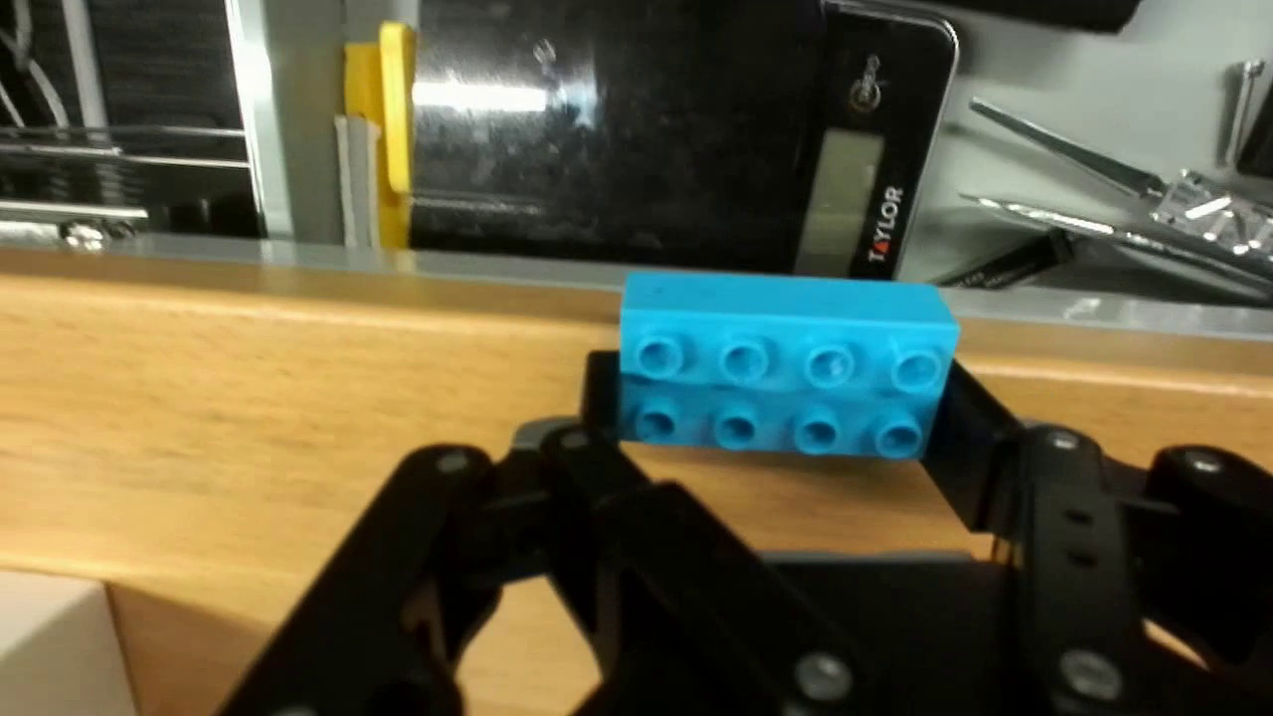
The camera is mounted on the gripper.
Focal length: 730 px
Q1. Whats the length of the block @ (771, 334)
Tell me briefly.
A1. About 64 millimetres.

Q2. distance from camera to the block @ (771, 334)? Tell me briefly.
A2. Close to 141 millimetres.

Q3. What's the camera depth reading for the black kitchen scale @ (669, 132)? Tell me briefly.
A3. Roughly 288 millimetres from the viewpoint.

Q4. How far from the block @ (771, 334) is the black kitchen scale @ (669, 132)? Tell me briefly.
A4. Estimated: 170 millimetres.

